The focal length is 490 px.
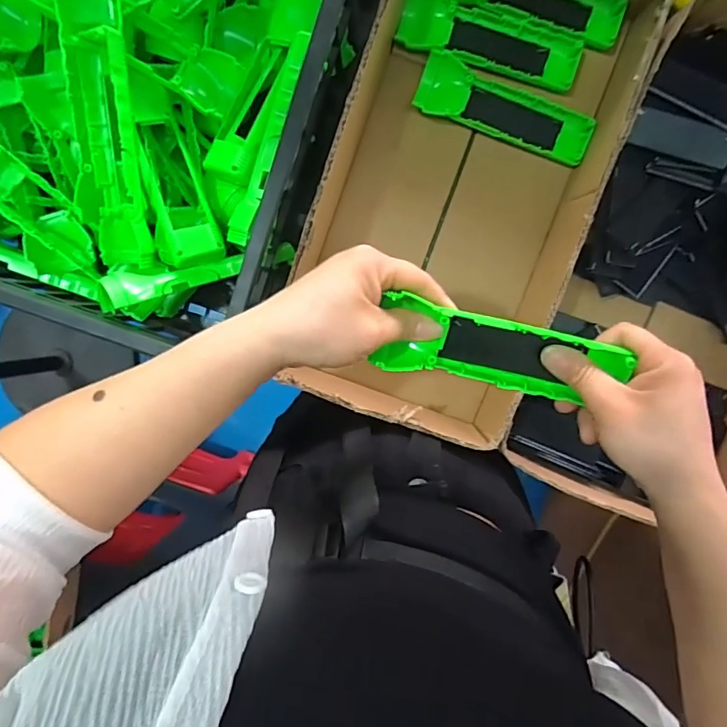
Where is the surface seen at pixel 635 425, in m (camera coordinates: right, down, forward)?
(0.154, 0.035, 0.277)

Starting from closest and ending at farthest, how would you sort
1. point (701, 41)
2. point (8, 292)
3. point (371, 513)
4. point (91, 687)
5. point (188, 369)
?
1. point (91, 687)
2. point (188, 369)
3. point (371, 513)
4. point (8, 292)
5. point (701, 41)

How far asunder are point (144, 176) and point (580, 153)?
1.232 feet

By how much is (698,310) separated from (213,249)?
0.446 m

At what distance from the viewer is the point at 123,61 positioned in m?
0.346

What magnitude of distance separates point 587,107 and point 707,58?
97mm

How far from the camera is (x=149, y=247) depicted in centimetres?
38.2

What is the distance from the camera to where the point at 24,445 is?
0.255 metres

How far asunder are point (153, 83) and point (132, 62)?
1.9 cm

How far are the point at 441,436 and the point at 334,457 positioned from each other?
92 millimetres

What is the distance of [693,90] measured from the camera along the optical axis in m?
0.423

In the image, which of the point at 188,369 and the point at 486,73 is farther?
the point at 486,73

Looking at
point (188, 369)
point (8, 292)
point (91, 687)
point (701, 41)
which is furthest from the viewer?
point (701, 41)

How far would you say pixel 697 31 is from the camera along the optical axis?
414mm

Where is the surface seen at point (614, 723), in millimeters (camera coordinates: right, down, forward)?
(109, 156, 212)

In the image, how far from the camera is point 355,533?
283mm

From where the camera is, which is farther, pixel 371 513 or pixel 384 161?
pixel 384 161

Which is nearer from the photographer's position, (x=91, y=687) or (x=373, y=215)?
(x=91, y=687)

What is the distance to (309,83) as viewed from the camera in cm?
34.2

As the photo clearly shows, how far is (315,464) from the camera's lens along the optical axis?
15.49 inches

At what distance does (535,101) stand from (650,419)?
12.41 inches

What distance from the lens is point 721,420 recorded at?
46.7 centimetres

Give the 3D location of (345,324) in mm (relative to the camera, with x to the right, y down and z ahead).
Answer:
(-10, -21, 271)
